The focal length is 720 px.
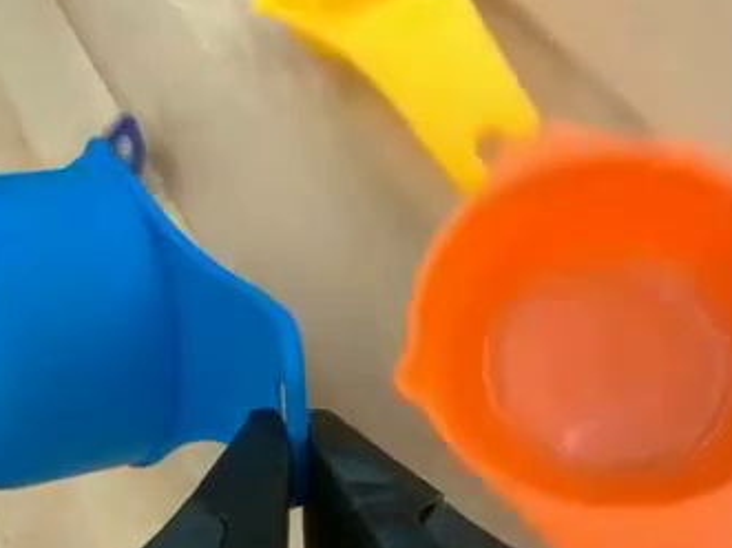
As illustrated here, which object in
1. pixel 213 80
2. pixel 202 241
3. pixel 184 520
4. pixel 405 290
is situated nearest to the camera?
pixel 184 520

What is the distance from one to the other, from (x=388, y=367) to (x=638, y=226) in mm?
82

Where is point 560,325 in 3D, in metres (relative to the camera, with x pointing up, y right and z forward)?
(-0.015, 0.052, 0.209)

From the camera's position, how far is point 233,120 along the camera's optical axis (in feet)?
0.915

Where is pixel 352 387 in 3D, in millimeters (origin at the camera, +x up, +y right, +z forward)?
(-37, -5, 231)

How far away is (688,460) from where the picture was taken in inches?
7.30

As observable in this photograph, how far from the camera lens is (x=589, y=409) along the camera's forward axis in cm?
19.9

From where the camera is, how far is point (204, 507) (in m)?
0.070

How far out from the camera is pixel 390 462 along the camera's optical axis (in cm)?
8.6

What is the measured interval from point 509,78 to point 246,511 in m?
0.180

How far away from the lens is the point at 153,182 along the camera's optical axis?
0.927 ft

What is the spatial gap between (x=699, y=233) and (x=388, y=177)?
0.332 feet

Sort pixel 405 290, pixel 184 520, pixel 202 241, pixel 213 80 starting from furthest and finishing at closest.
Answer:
pixel 213 80 → pixel 202 241 → pixel 405 290 → pixel 184 520

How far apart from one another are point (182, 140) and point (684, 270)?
184mm

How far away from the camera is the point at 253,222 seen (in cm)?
26.1

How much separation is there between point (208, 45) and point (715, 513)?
0.801 ft

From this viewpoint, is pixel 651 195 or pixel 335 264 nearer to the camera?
pixel 651 195

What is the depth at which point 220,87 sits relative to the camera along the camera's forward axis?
0.938 ft

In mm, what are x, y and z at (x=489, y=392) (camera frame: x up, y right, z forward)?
(-33, 33, 205)

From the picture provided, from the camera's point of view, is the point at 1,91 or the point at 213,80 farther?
the point at 1,91

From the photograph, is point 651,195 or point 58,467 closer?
point 58,467

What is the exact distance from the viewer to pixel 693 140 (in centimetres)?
22.6

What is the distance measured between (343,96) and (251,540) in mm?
222
